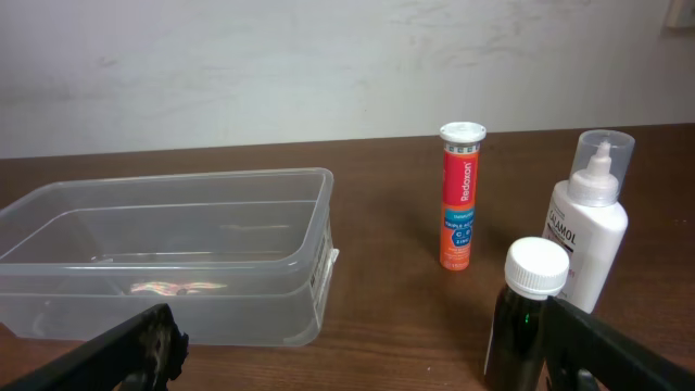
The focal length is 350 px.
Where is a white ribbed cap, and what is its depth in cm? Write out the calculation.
Location: (536, 266)
Edges: (526, 297), (545, 239)
Span in pixels = sqrt((545 - 526)^2 + (297 - 239)^2) = 61 px
True span: about 3.4 cm
Depth = focal length * true span / span in pixels = 350 * 3.4 / 61 = 19.5 cm
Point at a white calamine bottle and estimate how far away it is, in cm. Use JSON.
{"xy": [588, 216], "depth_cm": 23.5}
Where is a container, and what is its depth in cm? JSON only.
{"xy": [462, 135], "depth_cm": 26.5}
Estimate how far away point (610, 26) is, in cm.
48.6
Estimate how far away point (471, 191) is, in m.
0.292
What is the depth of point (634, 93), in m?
0.527
